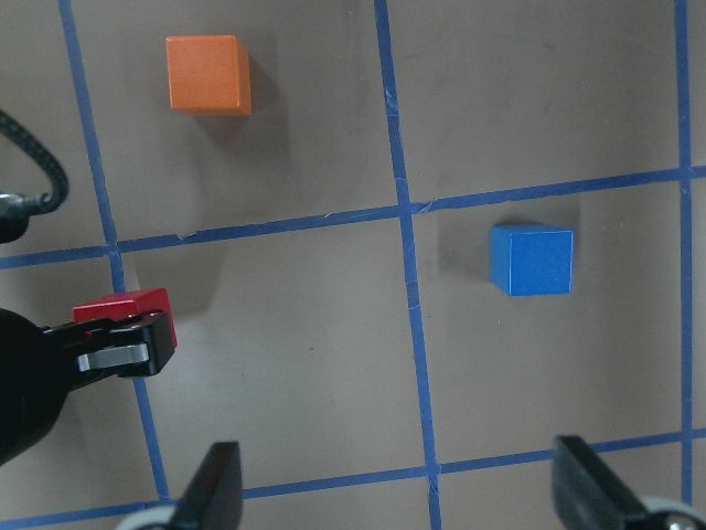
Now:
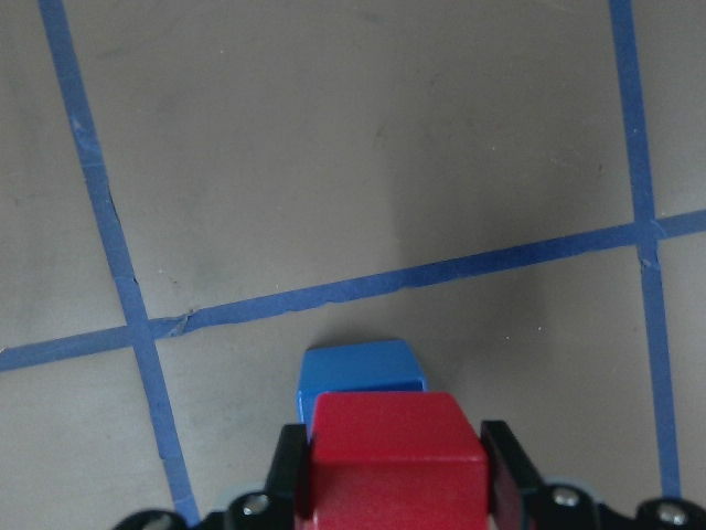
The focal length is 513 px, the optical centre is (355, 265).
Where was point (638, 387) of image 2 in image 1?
[673, 262]
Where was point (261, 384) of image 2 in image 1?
[466, 244]
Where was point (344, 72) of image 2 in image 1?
[532, 74]
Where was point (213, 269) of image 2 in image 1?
[448, 177]
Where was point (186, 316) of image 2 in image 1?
[431, 202]
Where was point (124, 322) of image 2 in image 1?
[396, 203]
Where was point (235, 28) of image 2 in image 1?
[477, 47]
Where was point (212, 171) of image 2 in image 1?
[455, 123]
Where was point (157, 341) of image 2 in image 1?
[413, 215]
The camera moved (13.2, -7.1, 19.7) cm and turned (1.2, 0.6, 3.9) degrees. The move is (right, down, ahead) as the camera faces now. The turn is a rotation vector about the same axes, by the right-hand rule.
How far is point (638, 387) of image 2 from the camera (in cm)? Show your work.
In image 1: (673, 262)
Lens distortion: small
With the camera's turn undone = (673, 262) rotated by (-1.2, -0.6, -3.9) degrees = (665, 251)
Shift in y = 251 - 387 = -136 px
Pixels from centre = 251 - 265 = -14 px
Depth = (focal length * move down - pixels from centre * move ahead) / shift = (513 * (-7.1) - (-14) * 19.7) / (-136) = (-3642.3 - (-275.8)) / (-136) = -3366.5 / (-136) = 24.8 cm
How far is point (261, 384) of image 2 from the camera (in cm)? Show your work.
In image 1: (466, 244)
Lens distortion: small
With the camera's turn undone = (466, 244) rotated by (-1.2, -0.6, -3.9) degrees = (459, 247)
Shift in x = 459 - 261 = 198 px
Pixels from centre = 459 - 355 = 104 px
Depth = (focal length * move right - pixels from centre * move ahead) / shift = (513 * 13.2 - 104 * 19.7) / 198 = (6771.6 - 2048.8) / 198 = 4722.8 / 198 = 23.9 cm
